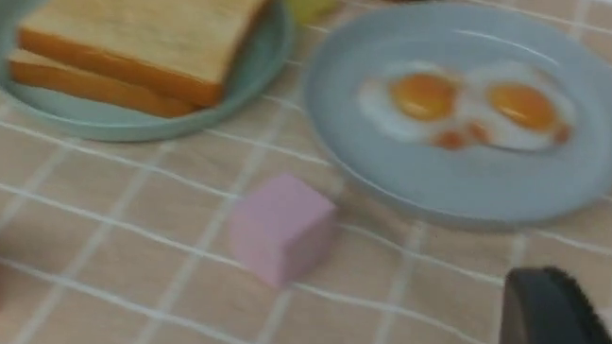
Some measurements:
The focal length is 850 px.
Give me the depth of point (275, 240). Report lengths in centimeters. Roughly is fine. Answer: 38
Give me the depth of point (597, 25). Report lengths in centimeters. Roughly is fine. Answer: 57
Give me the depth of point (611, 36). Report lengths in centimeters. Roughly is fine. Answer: 56
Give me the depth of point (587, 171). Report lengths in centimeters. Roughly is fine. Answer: 46
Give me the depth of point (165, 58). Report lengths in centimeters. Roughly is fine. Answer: 45
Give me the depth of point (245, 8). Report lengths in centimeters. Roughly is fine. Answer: 49
